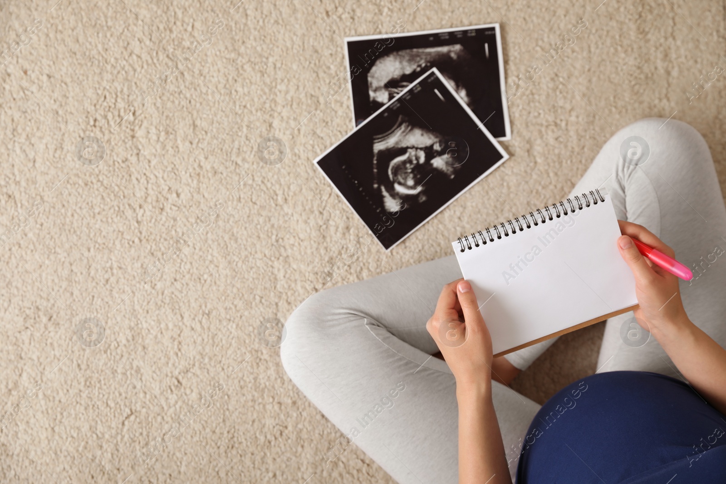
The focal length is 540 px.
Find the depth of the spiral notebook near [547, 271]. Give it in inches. ~26.1 inches
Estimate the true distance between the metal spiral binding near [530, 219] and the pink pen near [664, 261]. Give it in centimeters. ~15.3 centimeters
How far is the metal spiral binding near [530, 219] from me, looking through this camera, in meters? ~0.659 meters
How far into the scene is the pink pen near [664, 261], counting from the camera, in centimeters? ~59.8 centimeters
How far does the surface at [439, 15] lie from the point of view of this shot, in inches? ~38.9 inches
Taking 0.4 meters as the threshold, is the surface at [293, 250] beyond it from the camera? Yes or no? Yes
